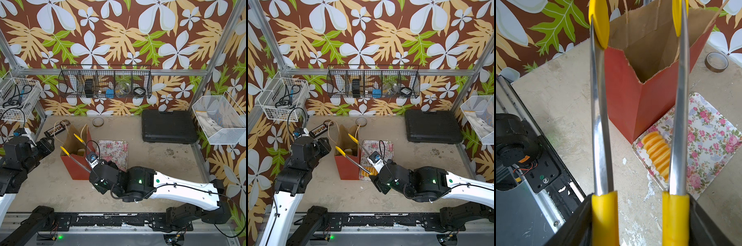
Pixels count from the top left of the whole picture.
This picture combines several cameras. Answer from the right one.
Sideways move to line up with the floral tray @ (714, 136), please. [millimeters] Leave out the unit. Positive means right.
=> 238
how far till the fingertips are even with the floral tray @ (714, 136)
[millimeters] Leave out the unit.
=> 309
